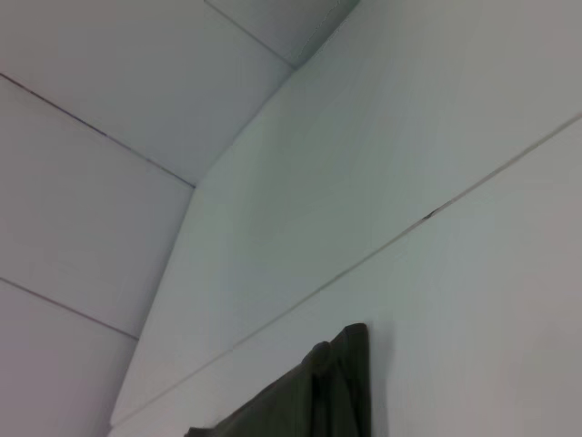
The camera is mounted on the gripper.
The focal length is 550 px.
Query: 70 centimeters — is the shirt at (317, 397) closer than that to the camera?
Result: yes
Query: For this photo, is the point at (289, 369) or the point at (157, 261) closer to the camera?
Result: point at (289, 369)
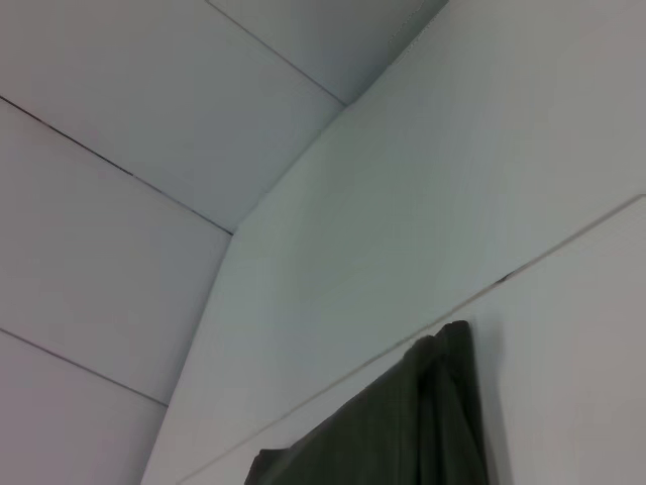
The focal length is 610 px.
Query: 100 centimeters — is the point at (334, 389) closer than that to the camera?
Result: yes
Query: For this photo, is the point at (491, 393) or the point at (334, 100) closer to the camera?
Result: point at (491, 393)
